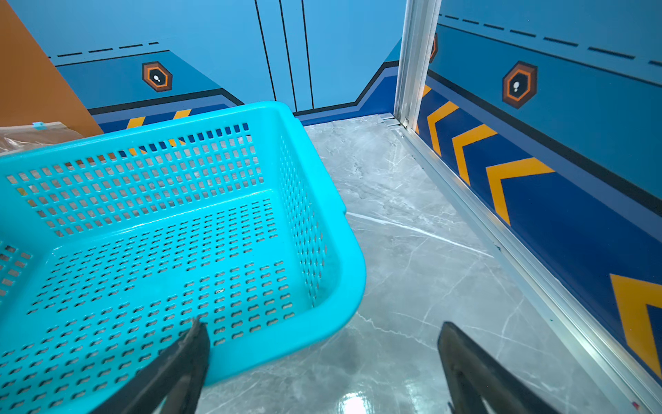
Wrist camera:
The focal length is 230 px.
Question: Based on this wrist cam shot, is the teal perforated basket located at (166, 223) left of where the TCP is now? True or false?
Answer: True

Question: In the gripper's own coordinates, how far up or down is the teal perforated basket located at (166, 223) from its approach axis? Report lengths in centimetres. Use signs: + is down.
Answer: 6.1

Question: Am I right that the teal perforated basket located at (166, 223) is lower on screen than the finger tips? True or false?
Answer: False

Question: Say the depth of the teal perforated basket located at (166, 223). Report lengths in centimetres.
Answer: 28.5

